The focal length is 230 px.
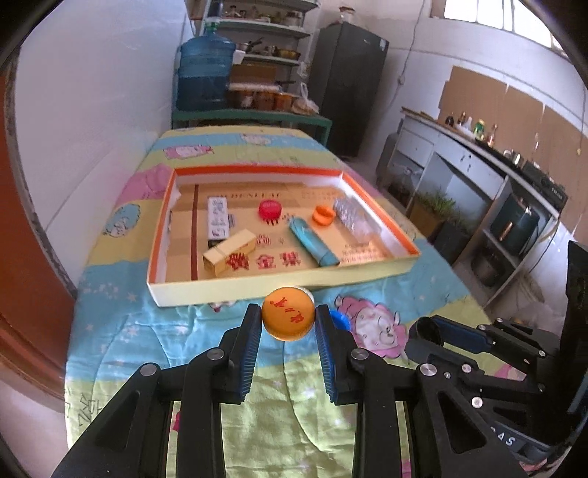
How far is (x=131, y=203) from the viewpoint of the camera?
0.884ft

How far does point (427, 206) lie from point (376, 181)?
0.82 metres

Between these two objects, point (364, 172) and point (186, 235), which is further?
point (364, 172)

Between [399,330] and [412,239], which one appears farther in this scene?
[412,239]

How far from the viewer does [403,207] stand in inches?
56.35

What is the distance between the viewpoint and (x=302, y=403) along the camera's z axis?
142 mm

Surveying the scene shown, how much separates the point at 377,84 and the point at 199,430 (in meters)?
2.56

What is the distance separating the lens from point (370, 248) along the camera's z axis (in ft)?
0.96

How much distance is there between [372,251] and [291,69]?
93.34 inches

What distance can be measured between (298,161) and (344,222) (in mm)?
238

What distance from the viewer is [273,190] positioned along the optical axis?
35.7cm

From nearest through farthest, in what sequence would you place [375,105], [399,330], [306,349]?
[306,349] < [399,330] < [375,105]

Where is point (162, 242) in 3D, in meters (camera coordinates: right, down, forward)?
(-0.132, -0.010, 0.210)

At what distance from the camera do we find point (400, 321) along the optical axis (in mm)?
212

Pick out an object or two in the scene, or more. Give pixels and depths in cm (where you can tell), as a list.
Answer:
- orange cap (287,314): 11.7 cm
- white cap (308,292)
- blue cap (339,319)

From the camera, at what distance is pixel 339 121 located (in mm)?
1936

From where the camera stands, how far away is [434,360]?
113mm

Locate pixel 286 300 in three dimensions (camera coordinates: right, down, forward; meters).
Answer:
(-0.002, 0.026, 0.122)
